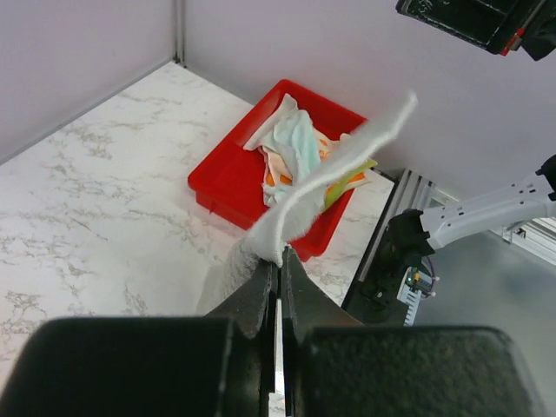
spatial distance the surface at column 347, row 42 to the surface at column 391, row 152 (mm) ... 301
lens-to-surface at column 391, row 152 distance (mm) ... 903
camera distance difference the surface at column 459, row 69 vs the surface at column 115, row 301 (mm) ... 136
the surface at column 420, row 257 depth value (mm) ... 621
the surface at column 347, row 42 vs the surface at column 167, row 295 nearer camera ... surface at column 167, row 295
the surface at column 541, row 175 range from camera (mm) ... 512
the surface at column 115, row 301 → the surface at column 420, row 257 length (mm) ... 536
